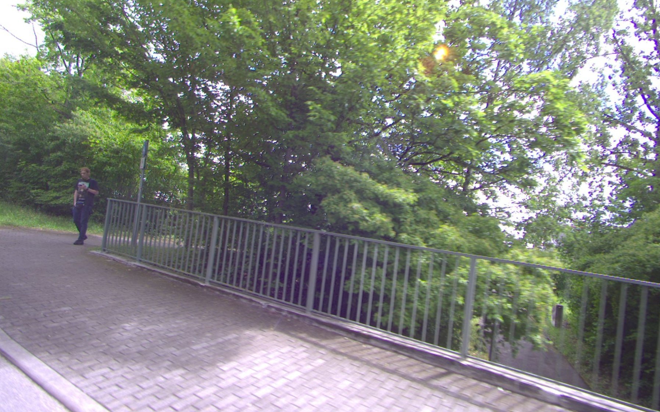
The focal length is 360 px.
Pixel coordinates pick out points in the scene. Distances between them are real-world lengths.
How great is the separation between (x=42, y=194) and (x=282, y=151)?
35.6 feet

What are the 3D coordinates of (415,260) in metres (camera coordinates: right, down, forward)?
(1.19, 0.72, 4.99)

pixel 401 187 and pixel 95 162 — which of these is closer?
pixel 401 187

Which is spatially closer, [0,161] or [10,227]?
[10,227]

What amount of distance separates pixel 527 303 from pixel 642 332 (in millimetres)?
8985

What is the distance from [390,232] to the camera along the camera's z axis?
483cm

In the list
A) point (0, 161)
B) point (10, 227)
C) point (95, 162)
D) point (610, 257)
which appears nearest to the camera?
point (10, 227)

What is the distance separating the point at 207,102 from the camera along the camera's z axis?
6928mm

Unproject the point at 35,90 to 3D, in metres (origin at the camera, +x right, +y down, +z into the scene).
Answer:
(-9.69, -3.67, 12.24)

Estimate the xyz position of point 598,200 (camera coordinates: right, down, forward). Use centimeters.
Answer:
(1385, -28, 1843)

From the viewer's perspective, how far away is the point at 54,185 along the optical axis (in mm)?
13201

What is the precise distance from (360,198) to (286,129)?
208 centimetres

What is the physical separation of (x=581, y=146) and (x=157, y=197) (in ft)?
47.2

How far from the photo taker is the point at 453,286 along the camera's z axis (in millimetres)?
4783

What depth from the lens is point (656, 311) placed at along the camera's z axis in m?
9.59

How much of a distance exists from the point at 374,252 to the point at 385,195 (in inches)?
31.6

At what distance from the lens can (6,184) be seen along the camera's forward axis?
631 inches

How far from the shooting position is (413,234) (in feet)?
17.1

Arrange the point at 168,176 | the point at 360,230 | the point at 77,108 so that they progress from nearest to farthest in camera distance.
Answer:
the point at 360,230 < the point at 77,108 < the point at 168,176

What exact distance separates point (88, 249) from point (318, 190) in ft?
20.3

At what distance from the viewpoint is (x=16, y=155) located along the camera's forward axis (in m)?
14.0

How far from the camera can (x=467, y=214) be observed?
6.80 m

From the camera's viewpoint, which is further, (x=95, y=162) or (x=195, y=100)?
(x=95, y=162)
